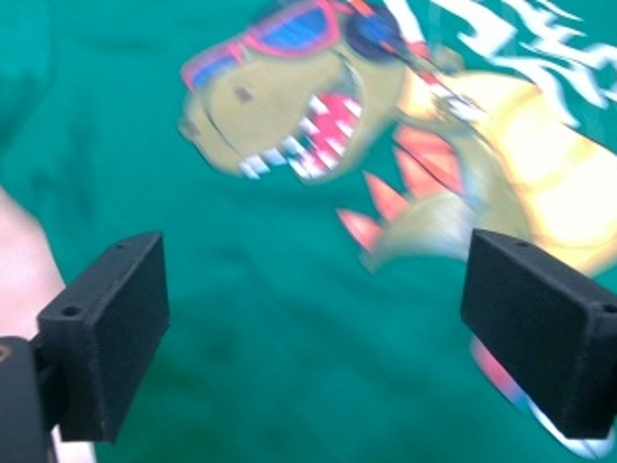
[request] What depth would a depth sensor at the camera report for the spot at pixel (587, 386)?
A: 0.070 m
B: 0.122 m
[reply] A
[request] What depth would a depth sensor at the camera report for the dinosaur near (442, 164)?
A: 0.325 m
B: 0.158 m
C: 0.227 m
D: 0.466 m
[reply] B
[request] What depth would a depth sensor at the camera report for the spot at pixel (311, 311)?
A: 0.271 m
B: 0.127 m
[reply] B
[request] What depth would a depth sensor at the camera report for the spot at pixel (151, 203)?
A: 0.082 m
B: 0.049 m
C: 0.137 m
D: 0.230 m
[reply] C
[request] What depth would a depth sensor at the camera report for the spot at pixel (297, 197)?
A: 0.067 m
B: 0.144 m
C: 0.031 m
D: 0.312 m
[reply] B
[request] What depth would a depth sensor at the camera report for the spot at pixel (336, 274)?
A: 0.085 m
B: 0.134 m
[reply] B
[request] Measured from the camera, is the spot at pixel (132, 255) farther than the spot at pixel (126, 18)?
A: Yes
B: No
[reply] B
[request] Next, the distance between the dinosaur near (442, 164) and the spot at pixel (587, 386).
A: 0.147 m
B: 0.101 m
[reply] B
